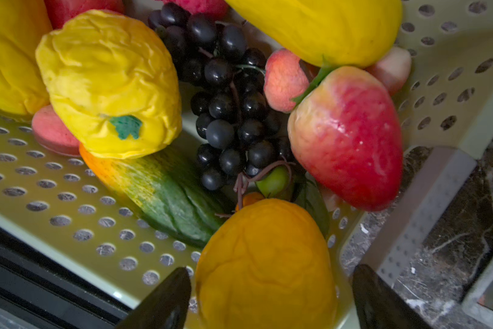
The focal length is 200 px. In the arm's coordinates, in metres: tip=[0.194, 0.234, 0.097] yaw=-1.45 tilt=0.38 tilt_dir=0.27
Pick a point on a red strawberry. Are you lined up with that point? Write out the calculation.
Red strawberry: at (347, 137)
Spot straight below the gripper: (270, 277)
Error right in the picture ≈ 0.037 m
Error up in the picture ≈ 0.060 m
Picture right, in the arm's axes = (cos(yaw), sin(yaw)) = (cos(-1.45), sin(-1.45)) = (0.121, -0.993)
Picture up, in the arm's axes = (-sin(yaw), cos(yaw)) = (0.993, 0.121)
Move = error right × picture right + error up × picture up = 0.037 × (0.121, -0.993) + 0.060 × (0.993, 0.121) = (0.064, -0.029) m
Goal = tip + move = (0.194, 0.234) + (0.064, -0.029) = (0.258, 0.205) m
Length of the move = √(0.064² + (-0.029)²) = 0.070 m
Lined up (within 0.02 m)? 0.070 ≥ 0.02, so no
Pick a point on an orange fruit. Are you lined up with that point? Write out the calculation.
Orange fruit: at (265, 248)
Spot straight below the gripper: (270, 277)
Error right in the picture ≈ -0.001 m
Error up in the picture ≈ 0.015 m
Picture right, in the arm's axes = (cos(yaw), sin(yaw)) = (cos(-1.45), sin(-1.45)) = (0.121, -0.993)
Picture up, in the arm's axes = (-sin(yaw), cos(yaw)) = (0.993, 0.121)
Move = error right × picture right + error up × picture up = -0.001 × (0.121, -0.993) + 0.015 × (0.993, 0.121) = (0.015, 0.003) m
Goal = tip + move = (0.194, 0.234) + (0.015, 0.003) = (0.209, 0.237) m
Length of the move = √(0.015² + 0.003²) = 0.015 m
Lined up (within 0.02 m)? 0.015 < 0.02, so yes
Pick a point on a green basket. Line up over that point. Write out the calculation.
Green basket: at (75, 200)
Spot straight below the gripper: (270, 277)
Error right in the picture ≈ -0.128 m
Error up in the picture ≈ 0.024 m
Picture right, in the arm's axes = (cos(yaw), sin(yaw)) = (cos(-1.45), sin(-1.45)) = (0.121, -0.993)
Picture up, in the arm's axes = (-sin(yaw), cos(yaw)) = (0.993, 0.121)
Move = error right × picture right + error up × picture up = -0.128 × (0.121, -0.993) + 0.024 × (0.993, 0.121) = (0.008, 0.130) m
Goal = tip + move = (0.194, 0.234) + (0.008, 0.130) = (0.202, 0.364) m
Length of the move = √(0.008² + 0.130²) = 0.130 m
Lined up already (within 0.02 m)? 0.130 ≥ 0.02, so no
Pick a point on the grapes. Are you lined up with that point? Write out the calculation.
Grapes: at (230, 105)
Spot straight below the gripper: (270, 277)
Error right in the picture ≈ -0.029 m
Error up in the picture ≈ 0.080 m
Picture right, in the arm's axes = (cos(yaw), sin(yaw)) = (cos(-1.45), sin(-1.45)) = (0.121, -0.993)
Picture up, in the arm's axes = (-sin(yaw), cos(yaw)) = (0.993, 0.121)
Move = error right × picture right + error up × picture up = -0.029 × (0.121, -0.993) + 0.080 × (0.993, 0.121) = (0.076, 0.038) m
Goal = tip + move = (0.194, 0.234) + (0.076, 0.038) = (0.270, 0.272) m
Length of the move = √(0.076² + 0.038²) = 0.085 m
Lined up (within 0.02 m)? 0.085 ≥ 0.02, so no
